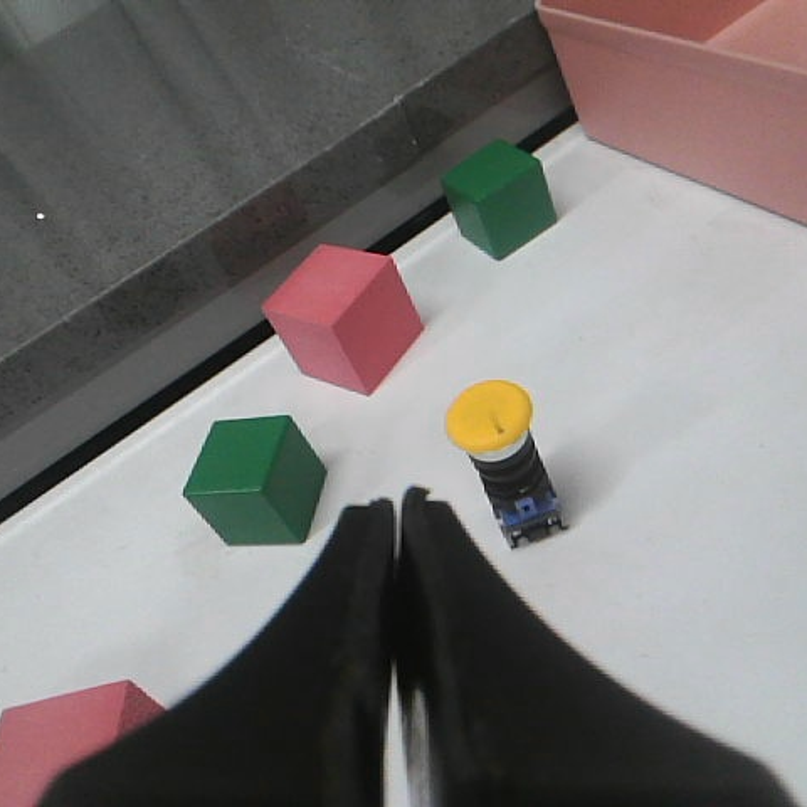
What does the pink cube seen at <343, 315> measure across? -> ~81 mm
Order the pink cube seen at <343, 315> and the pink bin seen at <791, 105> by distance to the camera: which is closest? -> the pink bin
